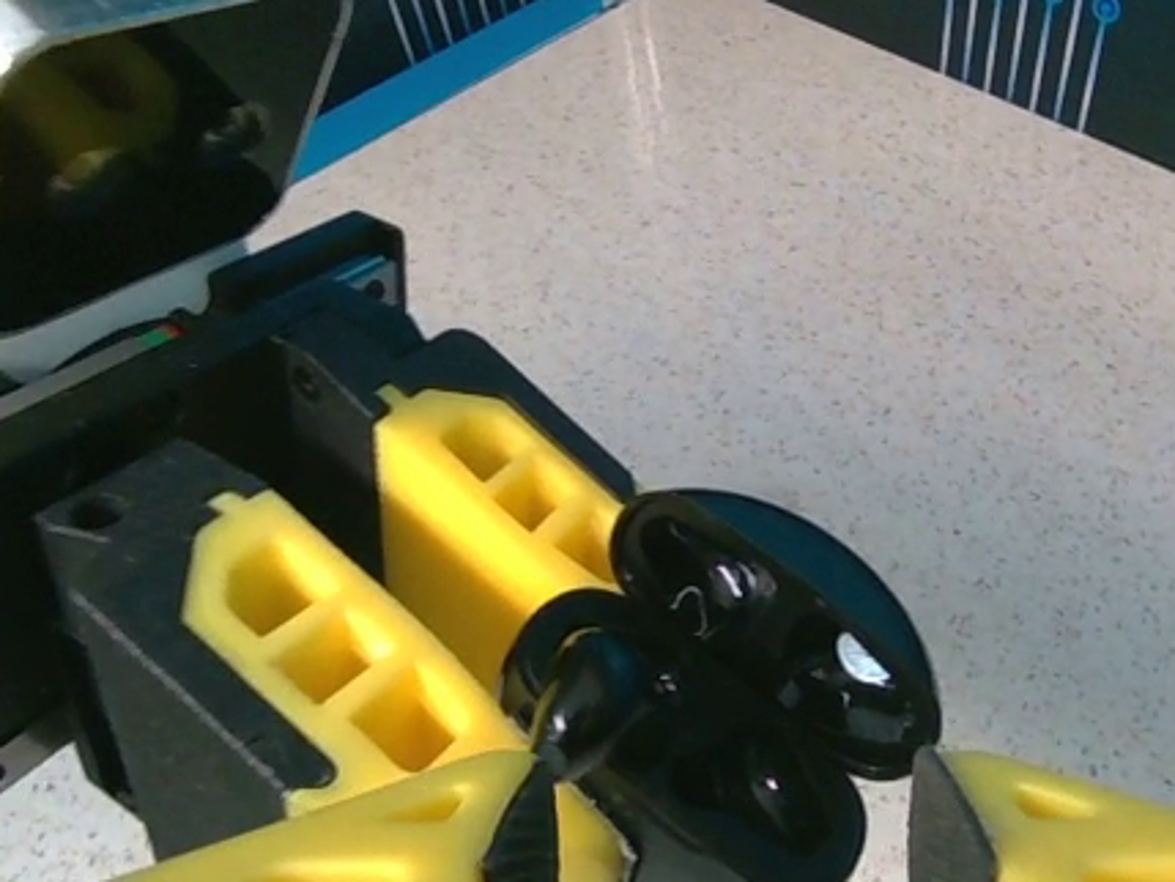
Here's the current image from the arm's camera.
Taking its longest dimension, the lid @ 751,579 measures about 4.5 cm.
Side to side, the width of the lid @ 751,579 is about 2.1 cm.
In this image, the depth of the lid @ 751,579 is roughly 13.3 cm.
